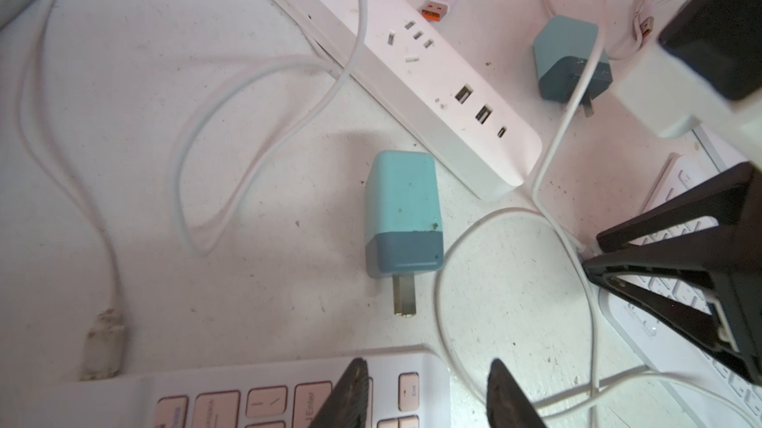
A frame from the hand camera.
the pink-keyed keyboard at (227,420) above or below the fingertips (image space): below
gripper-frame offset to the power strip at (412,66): 0.6 centimeters to the left / 8.1 centimeters up / 9.8 centimeters forward
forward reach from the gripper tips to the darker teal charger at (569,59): 14.3 centimeters
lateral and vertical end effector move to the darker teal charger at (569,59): 9.1 centimeters to the right / 8.2 centimeters up
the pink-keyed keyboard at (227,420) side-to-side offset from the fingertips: 7.5 centimeters to the left
